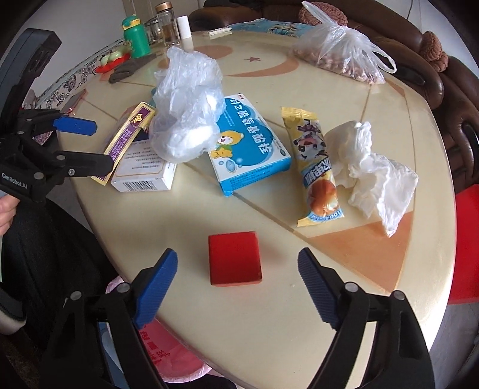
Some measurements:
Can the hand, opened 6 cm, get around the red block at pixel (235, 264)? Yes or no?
Yes.
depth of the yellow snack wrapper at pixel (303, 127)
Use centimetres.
14.7 cm.
